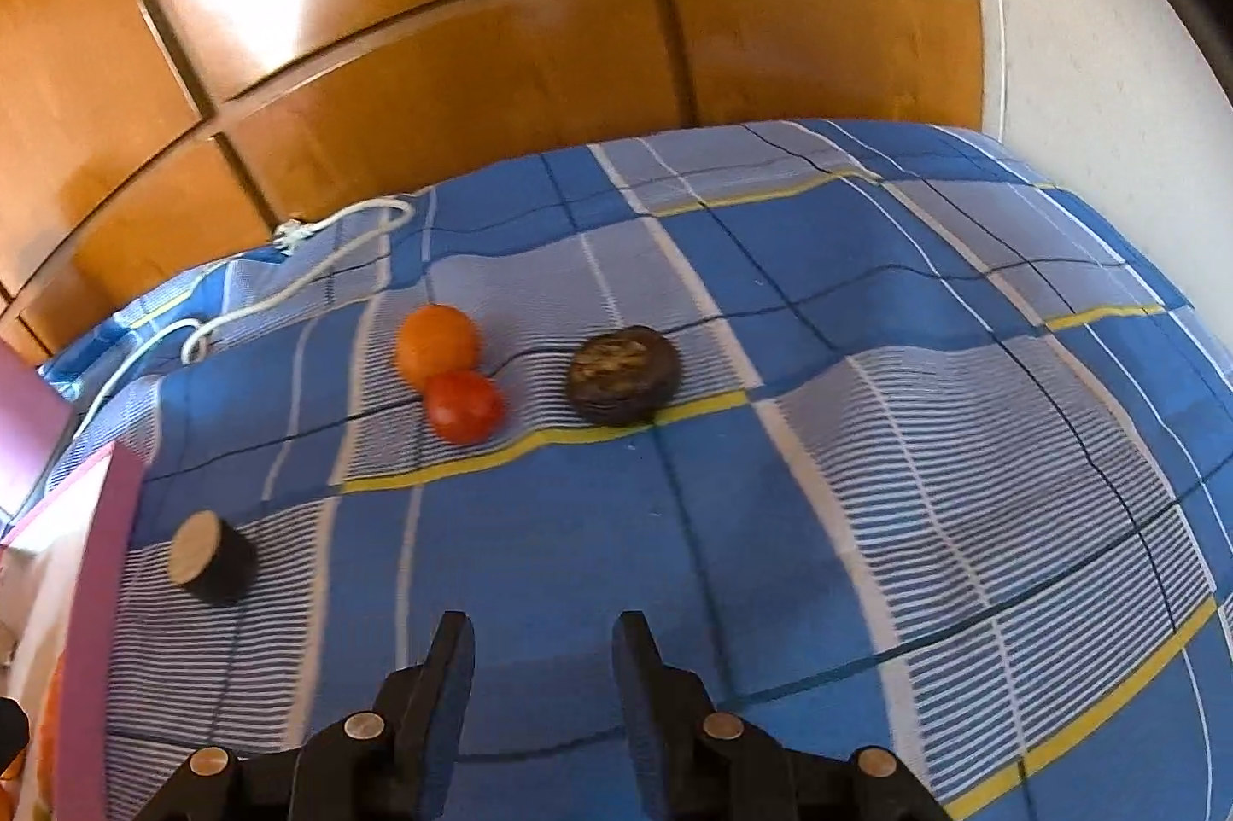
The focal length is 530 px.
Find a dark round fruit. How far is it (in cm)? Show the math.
Location: (627, 373)
Edges: (565, 392), (679, 363)
Size in the image = √((679 - 565)² + (392 - 363)²) = 118 px
True size ≈ 4.2 cm
Distance from the camera = focal length × true size / size in the image = 530 × 4.2 / 118 = 18.9 cm
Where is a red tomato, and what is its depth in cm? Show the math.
Location: (465, 404)
Edges: (427, 416), (502, 398)
Size in the image = √((502 - 427)² + (416 - 398)²) = 77 px
True size ≈ 3.0 cm
Distance from the camera = focal length × true size / size in the image = 530 × 3.0 / 77 = 20.6 cm
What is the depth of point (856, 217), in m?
0.228
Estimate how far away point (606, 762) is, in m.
0.117
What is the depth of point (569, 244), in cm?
27.6
